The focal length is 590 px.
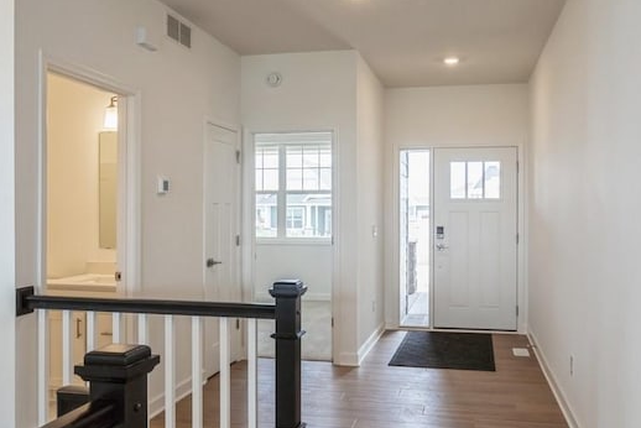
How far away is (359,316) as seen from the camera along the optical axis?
5118 millimetres

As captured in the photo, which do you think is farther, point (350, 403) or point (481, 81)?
point (481, 81)

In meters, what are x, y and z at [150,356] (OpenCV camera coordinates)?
(-0.30, 0.25, 1.03)

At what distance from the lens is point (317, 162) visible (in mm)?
8200

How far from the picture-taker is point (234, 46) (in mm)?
4975

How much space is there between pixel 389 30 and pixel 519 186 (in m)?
2.68

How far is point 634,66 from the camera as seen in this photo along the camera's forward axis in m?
2.26

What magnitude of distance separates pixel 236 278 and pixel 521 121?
3.47 meters

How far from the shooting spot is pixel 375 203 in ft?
19.7

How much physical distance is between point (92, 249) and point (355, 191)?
217cm

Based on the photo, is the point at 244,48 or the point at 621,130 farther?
the point at 244,48

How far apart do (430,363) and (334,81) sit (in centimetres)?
258

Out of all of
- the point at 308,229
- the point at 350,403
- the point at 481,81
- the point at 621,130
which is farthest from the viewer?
the point at 308,229

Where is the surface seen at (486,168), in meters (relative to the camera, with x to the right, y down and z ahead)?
(1.85, -0.50, 6.41)

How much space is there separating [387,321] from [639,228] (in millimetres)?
4564

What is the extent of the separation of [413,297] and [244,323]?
364cm

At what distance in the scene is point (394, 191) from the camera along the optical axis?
654cm

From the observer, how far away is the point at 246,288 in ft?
17.3

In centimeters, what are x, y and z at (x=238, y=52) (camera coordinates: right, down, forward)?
(-71, -140, 515)

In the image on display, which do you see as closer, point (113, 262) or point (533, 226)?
point (113, 262)

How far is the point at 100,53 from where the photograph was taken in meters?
3.30

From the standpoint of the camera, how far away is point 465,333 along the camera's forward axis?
6298 millimetres

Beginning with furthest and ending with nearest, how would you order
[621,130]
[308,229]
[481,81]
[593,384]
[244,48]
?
[308,229], [481,81], [244,48], [593,384], [621,130]
